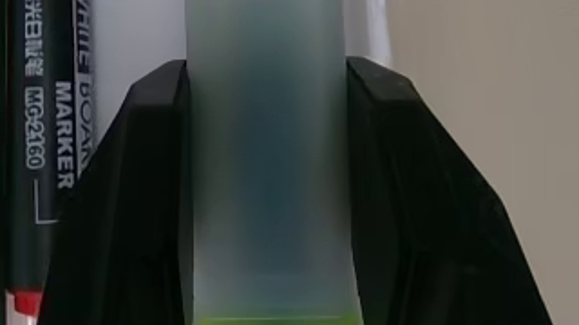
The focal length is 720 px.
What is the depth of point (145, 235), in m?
0.08
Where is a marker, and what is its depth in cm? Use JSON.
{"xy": [51, 38], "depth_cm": 15.3}
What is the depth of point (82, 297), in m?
0.07
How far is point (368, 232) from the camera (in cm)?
9.4
